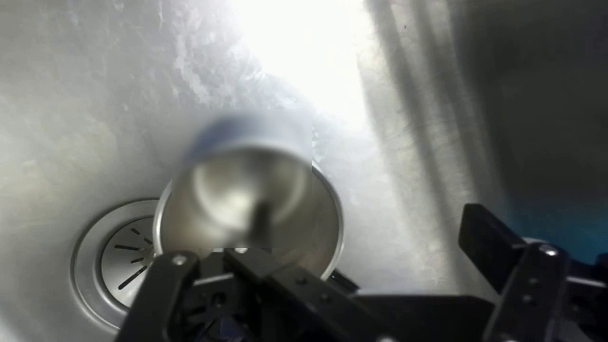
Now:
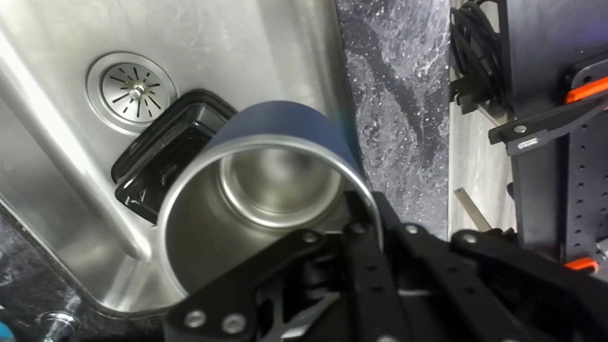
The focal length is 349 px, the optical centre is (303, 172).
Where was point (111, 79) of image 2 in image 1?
[117, 249]
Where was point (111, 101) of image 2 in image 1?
[116, 289]
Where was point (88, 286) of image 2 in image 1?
out of view
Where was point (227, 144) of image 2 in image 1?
moved
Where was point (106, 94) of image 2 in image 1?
[108, 278]
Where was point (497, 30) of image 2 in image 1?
out of view
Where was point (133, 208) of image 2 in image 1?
out of view
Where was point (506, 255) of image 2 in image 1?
on the gripper
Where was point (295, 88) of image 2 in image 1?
[424, 199]
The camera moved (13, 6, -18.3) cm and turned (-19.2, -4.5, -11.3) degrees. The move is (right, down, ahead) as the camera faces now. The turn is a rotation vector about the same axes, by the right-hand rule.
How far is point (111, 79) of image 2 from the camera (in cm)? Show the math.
Same point in image 1: (117, 249)
Lens distortion: small
Corrected for the turn = (117, 249) rotated by (19.2, 4.5, 11.3) degrees = (151, 97)
Disparity in x = 151 - 111 = 40 px
Pixels from centre = 151 - 303 = -152 px
Depth = (focal length * move right - pixels from centre * move ahead) / disparity = (349 * 13 - (-152) * (-18.3)) / 40 = (4537 - 2781.6) / 40 = 1755.4 / 40 = 43.9 cm
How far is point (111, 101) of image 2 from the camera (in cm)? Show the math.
Same point in image 1: (116, 289)
Lens distortion: small
Corrected for the turn = (116, 289) rotated by (19.2, 4.5, 11.3) degrees = (149, 134)
Disparity in x = 149 - 111 = 38 px
Pixels from centre = 149 - 303 = -154 px
Depth = (focal length * move right - pixels from centre * move ahead) / disparity = (349 * 13 - (-154) * (-18.3)) / 38 = (4537 - 2818.2) / 38 = 1718.8 / 38 = 45.2 cm
